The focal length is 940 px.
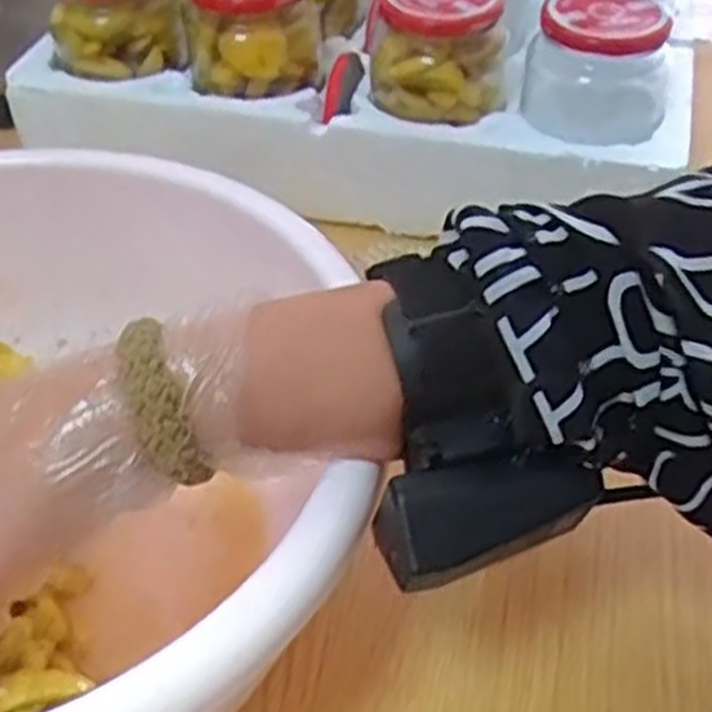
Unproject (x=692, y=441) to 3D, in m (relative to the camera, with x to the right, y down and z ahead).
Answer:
(0.106, 0.027, 0.296)

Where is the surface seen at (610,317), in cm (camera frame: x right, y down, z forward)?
(7.6, -1.1, 28.2)

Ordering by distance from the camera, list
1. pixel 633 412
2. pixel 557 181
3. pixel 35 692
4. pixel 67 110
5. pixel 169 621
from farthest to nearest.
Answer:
pixel 67 110, pixel 557 181, pixel 169 621, pixel 35 692, pixel 633 412

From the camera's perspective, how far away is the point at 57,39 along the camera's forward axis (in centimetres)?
59.9

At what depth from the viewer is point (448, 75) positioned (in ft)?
1.764

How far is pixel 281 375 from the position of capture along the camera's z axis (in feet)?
0.906

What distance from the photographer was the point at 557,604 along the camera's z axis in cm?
40.1

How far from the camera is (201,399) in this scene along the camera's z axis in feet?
0.895

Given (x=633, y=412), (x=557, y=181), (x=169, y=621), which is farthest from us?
(x=557, y=181)

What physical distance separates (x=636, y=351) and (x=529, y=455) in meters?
0.045

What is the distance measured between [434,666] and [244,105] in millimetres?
343

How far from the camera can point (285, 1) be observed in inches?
22.00

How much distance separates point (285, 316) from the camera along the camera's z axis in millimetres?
284

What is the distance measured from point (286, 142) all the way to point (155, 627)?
0.298 metres

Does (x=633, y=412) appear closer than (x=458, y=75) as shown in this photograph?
Yes

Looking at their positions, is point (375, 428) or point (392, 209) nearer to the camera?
point (375, 428)

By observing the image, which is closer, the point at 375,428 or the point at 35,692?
the point at 375,428

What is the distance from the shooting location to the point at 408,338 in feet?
0.925

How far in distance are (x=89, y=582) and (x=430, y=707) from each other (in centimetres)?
15.8

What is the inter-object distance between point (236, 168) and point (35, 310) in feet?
0.538

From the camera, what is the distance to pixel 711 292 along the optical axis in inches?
11.03

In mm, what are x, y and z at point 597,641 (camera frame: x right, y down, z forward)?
(101, 120, 392)

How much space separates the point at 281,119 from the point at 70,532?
34.4cm
